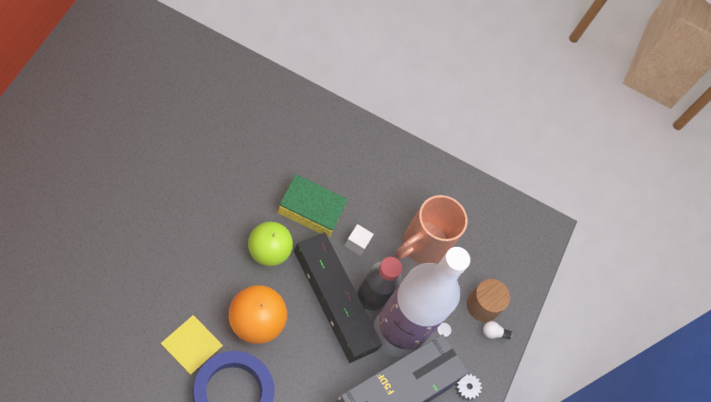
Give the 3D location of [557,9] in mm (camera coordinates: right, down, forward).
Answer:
(582, -551, 2941)

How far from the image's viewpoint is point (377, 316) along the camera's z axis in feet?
4.867

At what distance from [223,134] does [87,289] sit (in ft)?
1.042

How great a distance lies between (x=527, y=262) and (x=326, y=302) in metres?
0.339

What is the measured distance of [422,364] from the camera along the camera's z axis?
4.547 feet

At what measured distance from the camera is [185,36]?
1629 mm

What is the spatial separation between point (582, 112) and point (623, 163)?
0.180 metres

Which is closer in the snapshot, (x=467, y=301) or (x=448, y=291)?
(x=448, y=291)

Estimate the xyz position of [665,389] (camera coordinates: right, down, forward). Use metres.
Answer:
(0.519, 0.317, 1.714)

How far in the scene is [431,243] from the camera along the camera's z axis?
4.850ft

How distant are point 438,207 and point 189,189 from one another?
0.372m

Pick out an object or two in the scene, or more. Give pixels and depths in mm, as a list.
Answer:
- block (359,239): 1514 mm
- gear (472,385): 1473 mm

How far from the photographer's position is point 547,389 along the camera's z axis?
2.453 meters

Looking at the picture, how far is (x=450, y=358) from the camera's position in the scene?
1397mm

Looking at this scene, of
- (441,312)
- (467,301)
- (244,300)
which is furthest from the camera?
(467,301)

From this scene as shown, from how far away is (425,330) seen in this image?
4.477 ft

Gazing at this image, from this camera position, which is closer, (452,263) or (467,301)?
(452,263)

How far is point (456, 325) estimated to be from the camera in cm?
152.0
